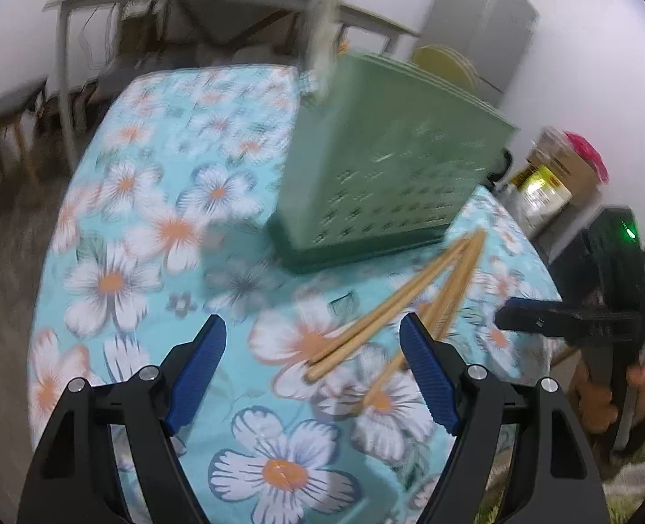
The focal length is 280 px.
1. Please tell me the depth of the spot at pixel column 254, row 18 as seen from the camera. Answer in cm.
111.5 cm.
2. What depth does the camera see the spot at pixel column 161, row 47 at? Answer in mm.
1107 mm.
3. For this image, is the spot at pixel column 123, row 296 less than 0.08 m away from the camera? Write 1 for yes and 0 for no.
0
